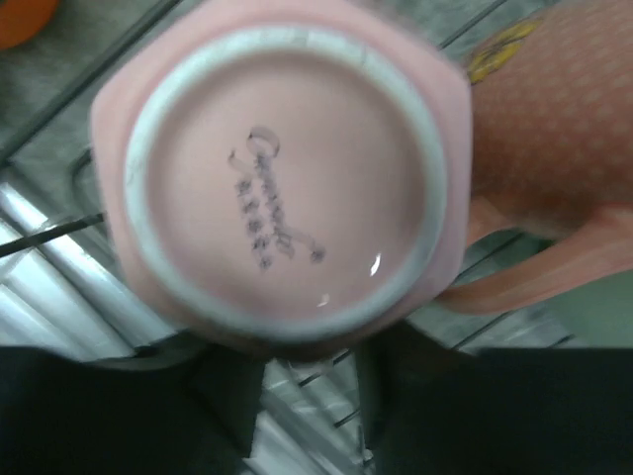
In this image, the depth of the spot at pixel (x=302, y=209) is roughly 0.061 metres.
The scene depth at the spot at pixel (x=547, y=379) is 0.032 metres.
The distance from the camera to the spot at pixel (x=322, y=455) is 0.236 metres.
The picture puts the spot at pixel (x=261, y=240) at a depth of 0.068 metres.
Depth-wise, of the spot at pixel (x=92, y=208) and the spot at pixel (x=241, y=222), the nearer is the spot at pixel (x=241, y=222).
